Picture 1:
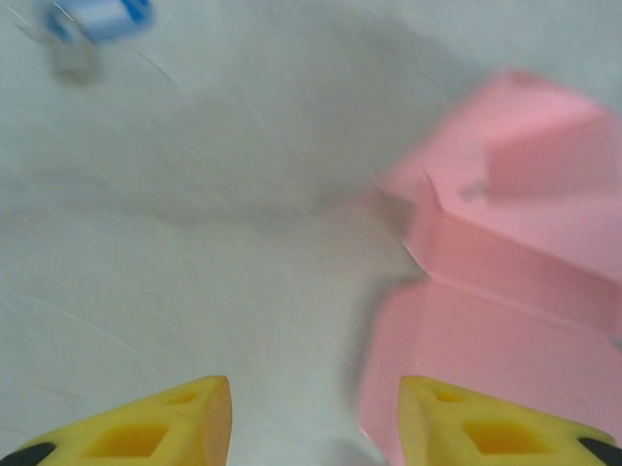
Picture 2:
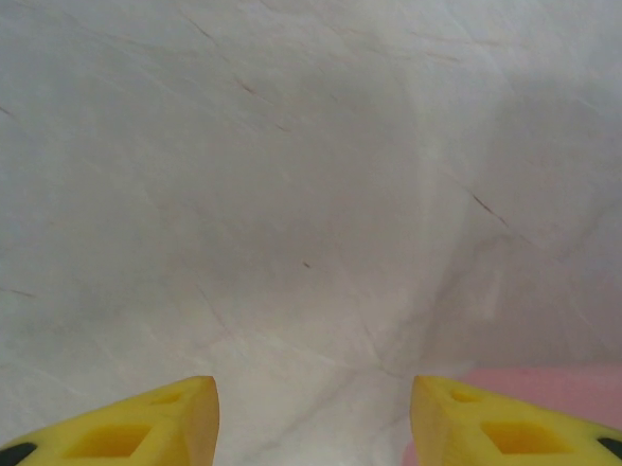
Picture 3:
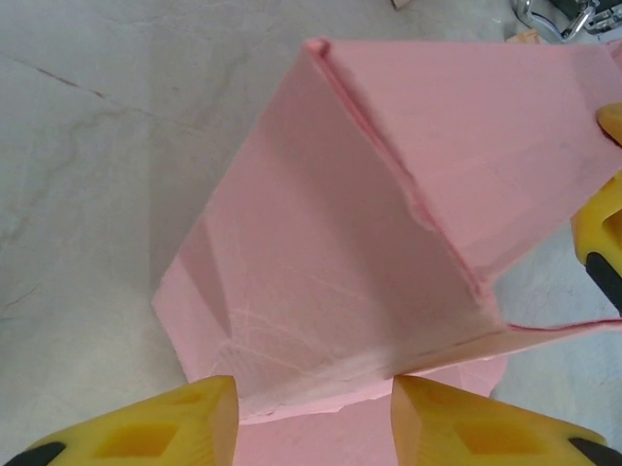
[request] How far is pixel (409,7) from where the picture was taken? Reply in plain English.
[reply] Estimated at 238 millimetres.
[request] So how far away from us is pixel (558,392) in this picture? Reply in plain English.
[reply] Roughly 325 millimetres.
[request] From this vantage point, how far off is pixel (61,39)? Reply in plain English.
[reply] Maybe 120 millimetres.
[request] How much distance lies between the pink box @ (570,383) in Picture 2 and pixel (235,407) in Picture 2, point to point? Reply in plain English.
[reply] Close to 135 millimetres.
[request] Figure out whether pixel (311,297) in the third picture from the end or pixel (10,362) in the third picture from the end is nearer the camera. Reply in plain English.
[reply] Should be pixel (10,362) in the third picture from the end.
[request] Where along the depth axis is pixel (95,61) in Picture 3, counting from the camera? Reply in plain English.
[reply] Roughly 125 millimetres.
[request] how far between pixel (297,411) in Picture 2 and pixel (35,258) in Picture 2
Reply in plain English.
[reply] That's roughly 87 millimetres.
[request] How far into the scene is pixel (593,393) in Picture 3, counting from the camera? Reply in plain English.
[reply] The camera is 375 millimetres from pixel (593,393) in Picture 3.
